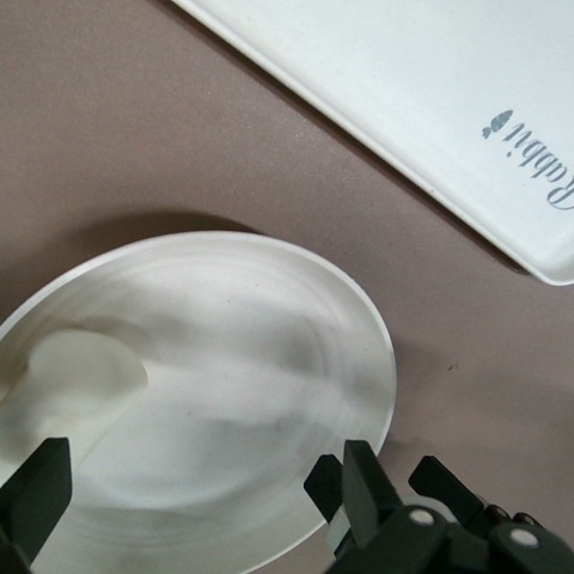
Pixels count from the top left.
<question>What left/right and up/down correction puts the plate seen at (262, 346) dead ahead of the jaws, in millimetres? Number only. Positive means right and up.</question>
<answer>[23, 33]</answer>
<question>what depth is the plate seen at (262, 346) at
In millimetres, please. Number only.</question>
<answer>215</answer>
